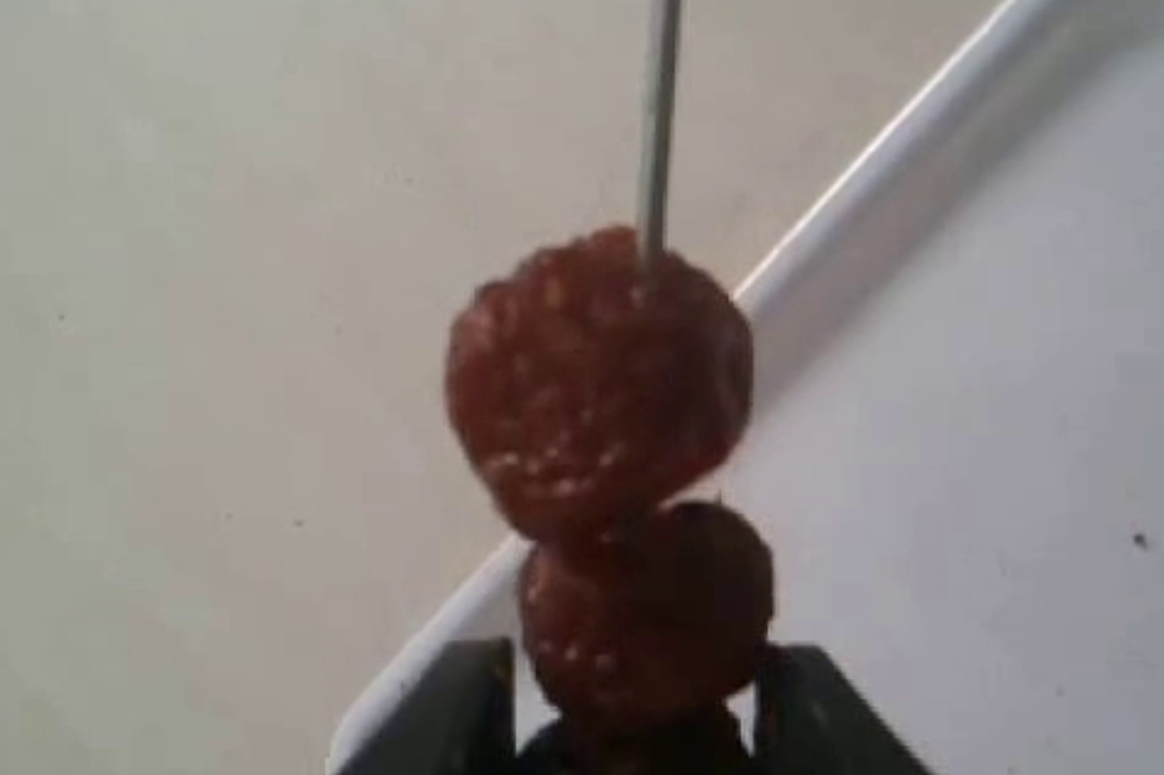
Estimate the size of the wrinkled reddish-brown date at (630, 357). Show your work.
True span ≈ 2.7 cm
Edge pixels: (469, 456), (728, 298)
Apparent span = √((728 − 469)² + (456 − 298)²) = 303 px
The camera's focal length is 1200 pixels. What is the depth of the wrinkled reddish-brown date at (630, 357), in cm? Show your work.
Depth = focal length × true span / apparent span = 1200 × 2.7 / 303 = 10.7 cm
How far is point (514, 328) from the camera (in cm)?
10.5
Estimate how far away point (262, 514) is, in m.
0.295
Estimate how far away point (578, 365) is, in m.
0.102
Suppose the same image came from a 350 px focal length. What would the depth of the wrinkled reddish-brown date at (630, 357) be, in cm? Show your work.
Depth = focal length × true span / apparent span = 350 × 2.7 / 303 = 3.1 cm
